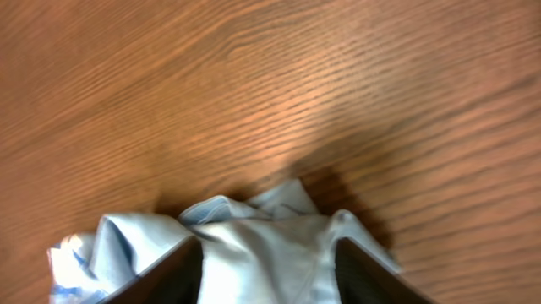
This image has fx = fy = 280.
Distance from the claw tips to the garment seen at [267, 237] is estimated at 7.5 cm.
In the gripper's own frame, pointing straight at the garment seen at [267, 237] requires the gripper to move down.
